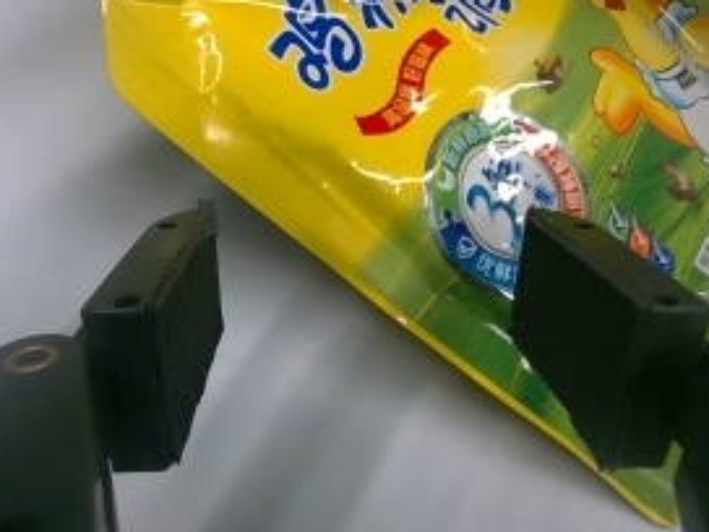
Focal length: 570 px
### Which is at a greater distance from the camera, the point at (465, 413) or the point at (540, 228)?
The point at (465, 413) sits farther back.

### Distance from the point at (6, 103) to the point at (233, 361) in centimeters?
~8.8 cm

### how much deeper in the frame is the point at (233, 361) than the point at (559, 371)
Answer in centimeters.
By about 3.4 cm.

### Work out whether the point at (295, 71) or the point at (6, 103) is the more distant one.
The point at (6, 103) is further away.

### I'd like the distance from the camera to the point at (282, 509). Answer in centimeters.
I'd estimate 10.9 cm.

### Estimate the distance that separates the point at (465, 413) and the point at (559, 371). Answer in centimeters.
That's roughly 4.7 cm.

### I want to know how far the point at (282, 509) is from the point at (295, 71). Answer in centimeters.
Close to 8.8 cm.

